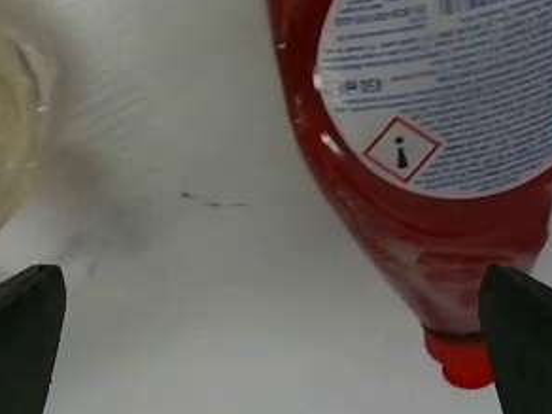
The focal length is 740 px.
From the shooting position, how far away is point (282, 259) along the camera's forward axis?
27.6 cm

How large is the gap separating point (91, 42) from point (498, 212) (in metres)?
0.137

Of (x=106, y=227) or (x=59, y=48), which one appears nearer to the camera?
(x=59, y=48)

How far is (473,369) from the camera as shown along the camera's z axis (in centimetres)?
25.9

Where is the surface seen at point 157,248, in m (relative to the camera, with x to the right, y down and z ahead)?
(-0.043, 0.015, 0.270)

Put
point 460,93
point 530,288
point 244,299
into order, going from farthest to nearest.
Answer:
point 244,299 > point 460,93 > point 530,288

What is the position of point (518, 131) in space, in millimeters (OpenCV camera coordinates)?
(69, -22, 209)

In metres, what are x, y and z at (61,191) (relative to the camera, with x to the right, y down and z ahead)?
(-0.074, -0.005, 0.257)

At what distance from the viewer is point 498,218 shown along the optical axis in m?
0.222

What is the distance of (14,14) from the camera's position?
0.228 meters

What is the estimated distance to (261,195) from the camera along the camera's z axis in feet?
0.863

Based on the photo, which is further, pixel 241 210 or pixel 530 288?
pixel 241 210

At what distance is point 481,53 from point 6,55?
0.129m

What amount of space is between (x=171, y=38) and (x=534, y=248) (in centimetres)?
13.2

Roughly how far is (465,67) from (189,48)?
89mm

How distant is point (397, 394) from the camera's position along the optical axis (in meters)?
0.310

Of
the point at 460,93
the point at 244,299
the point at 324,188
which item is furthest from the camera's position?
the point at 244,299

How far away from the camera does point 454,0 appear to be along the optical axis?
0.612ft

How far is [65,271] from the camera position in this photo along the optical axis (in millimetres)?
272

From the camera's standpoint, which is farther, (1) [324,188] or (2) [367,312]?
(2) [367,312]

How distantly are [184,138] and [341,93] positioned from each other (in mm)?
69

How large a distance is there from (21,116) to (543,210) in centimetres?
15.7

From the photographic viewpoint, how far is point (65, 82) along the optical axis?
0.784ft
